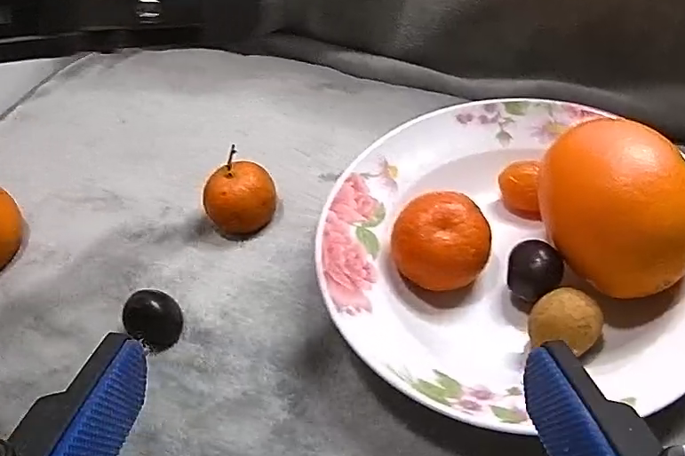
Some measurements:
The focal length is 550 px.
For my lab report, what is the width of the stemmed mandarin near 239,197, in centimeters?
It measures about 3.7 cm.
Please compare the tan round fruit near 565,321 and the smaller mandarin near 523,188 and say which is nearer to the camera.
The tan round fruit is closer.
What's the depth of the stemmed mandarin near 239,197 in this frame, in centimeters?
Around 25.9 cm.
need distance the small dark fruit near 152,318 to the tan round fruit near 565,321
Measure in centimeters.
16.4 cm or so.
